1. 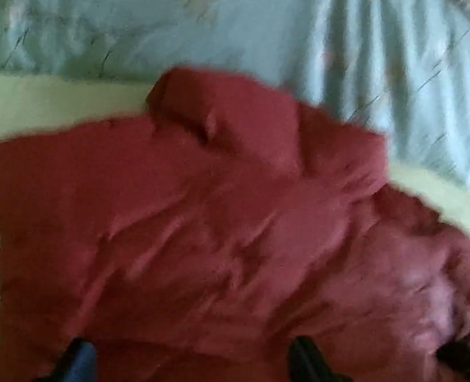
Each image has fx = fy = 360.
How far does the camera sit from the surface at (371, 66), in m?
0.403
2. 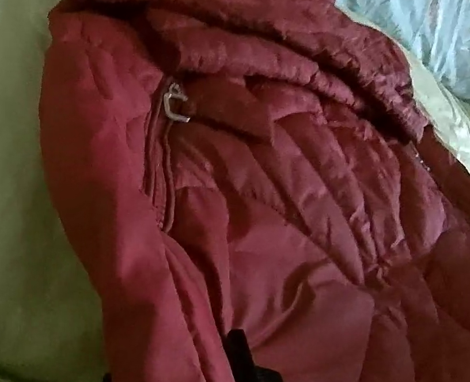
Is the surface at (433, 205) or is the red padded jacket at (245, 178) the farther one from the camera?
surface at (433, 205)
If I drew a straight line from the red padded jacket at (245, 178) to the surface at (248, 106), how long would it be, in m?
0.061
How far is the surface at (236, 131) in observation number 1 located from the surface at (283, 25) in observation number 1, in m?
0.153
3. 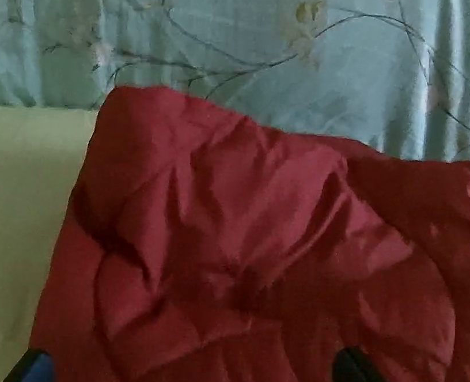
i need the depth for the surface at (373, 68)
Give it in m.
0.272
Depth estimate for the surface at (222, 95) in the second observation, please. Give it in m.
0.245
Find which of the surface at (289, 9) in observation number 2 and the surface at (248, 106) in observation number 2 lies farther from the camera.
surface at (289, 9) in observation number 2
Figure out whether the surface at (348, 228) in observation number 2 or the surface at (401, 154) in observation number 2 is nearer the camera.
surface at (348, 228) in observation number 2
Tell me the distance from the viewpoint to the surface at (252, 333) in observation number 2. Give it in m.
0.157
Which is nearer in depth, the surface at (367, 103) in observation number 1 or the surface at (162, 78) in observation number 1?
surface at (162, 78) in observation number 1
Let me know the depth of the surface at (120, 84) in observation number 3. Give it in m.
0.279
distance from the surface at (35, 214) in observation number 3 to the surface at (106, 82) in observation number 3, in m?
0.129
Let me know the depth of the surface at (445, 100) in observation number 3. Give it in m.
0.289
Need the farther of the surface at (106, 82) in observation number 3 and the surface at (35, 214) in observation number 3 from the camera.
surface at (106, 82) in observation number 3
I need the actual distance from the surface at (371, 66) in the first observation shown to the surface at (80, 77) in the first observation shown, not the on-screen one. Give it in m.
0.336
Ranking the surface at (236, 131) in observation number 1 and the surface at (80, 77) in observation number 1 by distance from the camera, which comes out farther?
surface at (80, 77) in observation number 1
